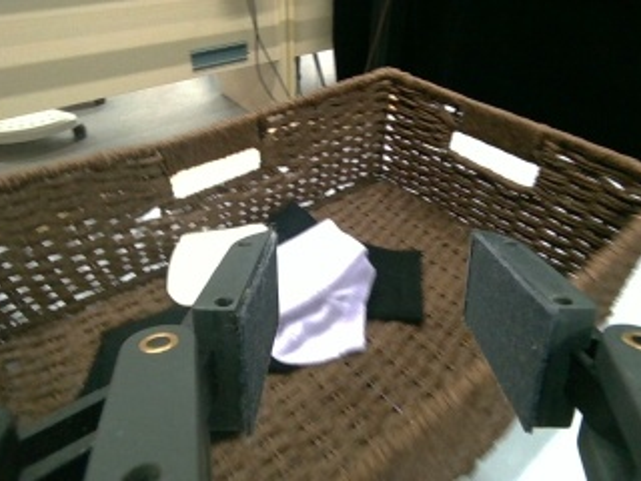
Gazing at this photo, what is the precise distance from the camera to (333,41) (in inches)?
63.02

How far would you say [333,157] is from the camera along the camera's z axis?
1.362ft

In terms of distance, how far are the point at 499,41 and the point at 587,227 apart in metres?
1.16

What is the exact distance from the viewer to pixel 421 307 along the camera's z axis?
0.32 metres

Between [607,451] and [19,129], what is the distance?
6.701 ft

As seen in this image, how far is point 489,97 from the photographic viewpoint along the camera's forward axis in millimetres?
1358

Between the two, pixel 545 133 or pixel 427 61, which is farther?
pixel 427 61

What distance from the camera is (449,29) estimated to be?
4.528 ft

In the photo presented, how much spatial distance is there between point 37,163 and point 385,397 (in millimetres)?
1856

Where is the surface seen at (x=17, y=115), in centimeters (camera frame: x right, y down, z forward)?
(-88.1, -36.4, 127.2)

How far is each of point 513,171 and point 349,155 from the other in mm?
152

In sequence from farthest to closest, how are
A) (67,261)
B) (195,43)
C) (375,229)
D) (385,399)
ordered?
(195,43) > (375,229) > (67,261) > (385,399)

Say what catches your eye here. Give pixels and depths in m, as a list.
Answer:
- lavender sock (329, 295): 0.295 m

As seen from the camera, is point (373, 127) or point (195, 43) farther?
point (195, 43)

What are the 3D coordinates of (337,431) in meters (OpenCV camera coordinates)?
(0.010, 0.114, 0.259)

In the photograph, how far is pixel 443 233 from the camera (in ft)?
1.32

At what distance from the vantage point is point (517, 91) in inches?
49.99

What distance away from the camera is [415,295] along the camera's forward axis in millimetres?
333
